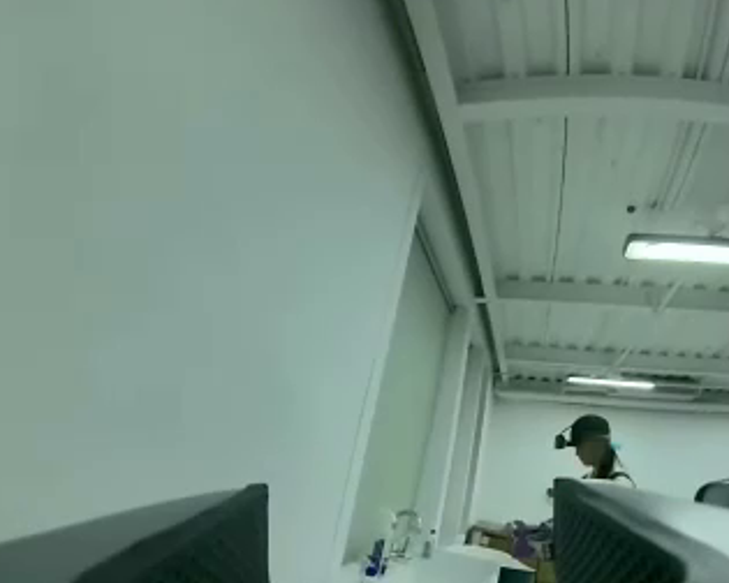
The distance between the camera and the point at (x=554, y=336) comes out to 3.64 metres.
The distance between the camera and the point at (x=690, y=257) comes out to 1.49 metres.
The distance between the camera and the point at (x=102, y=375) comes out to 0.42 metres.
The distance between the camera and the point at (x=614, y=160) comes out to 1.55 metres.
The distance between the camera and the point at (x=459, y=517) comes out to 2.85 metres.
